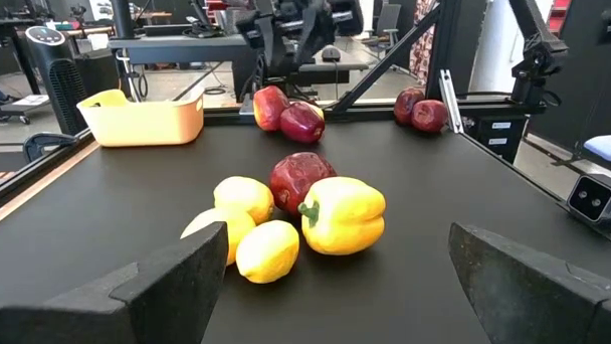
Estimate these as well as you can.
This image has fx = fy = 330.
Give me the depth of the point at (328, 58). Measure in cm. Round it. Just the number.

108

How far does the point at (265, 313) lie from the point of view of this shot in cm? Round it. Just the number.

28

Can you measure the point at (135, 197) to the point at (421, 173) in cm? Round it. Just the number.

43

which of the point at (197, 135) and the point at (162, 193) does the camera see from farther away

point at (197, 135)

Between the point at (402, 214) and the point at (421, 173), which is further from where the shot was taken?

point at (421, 173)

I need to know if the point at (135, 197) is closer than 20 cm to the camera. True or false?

false

